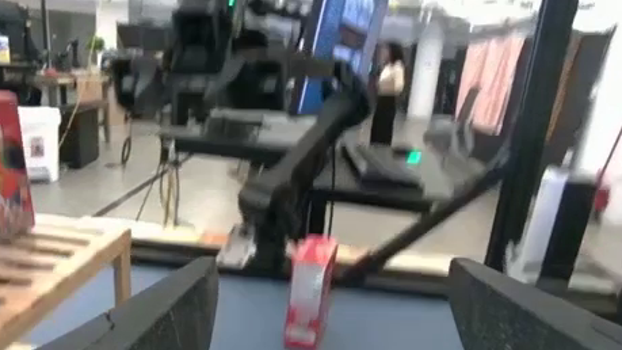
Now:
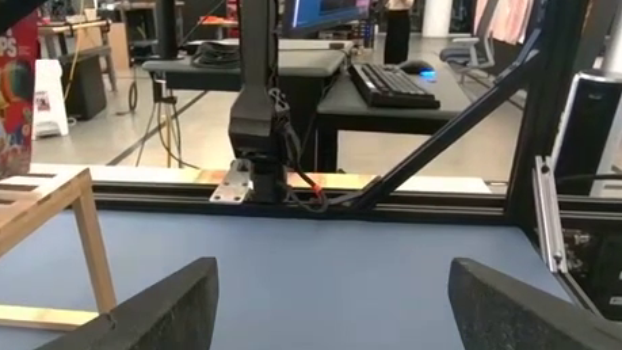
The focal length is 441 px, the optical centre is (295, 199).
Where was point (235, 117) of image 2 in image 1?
[244, 187]
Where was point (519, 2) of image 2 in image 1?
[497, 96]
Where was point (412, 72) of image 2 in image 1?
[399, 154]
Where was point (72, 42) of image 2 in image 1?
[73, 94]
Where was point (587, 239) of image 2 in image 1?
hidden
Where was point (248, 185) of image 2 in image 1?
[250, 250]
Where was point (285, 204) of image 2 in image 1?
[283, 270]
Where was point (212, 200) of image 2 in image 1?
[217, 261]
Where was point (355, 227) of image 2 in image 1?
[347, 296]
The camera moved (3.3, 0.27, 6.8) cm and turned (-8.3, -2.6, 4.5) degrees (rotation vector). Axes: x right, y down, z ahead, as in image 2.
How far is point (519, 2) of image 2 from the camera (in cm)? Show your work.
Same point in image 1: (497, 96)
Lens distortion: small
Corrected for the turn = (497, 96) rotated by (8.3, 2.6, -4.5) degrees = (521, 5)
Shift in y = 5 − 2 = 3 px, too small to triangulate
Estimated depth ≈ 446.1 cm
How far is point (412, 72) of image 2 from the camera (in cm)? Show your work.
Same point in image 1: (399, 154)
Lens distortion: small
Corrected for the turn = (399, 154) rotated by (8.3, 2.6, -4.5) degrees = (417, 78)
Shift in y = 78 − 72 = 6 px, too small to triangulate
Estimated depth ≈ 134.2 cm
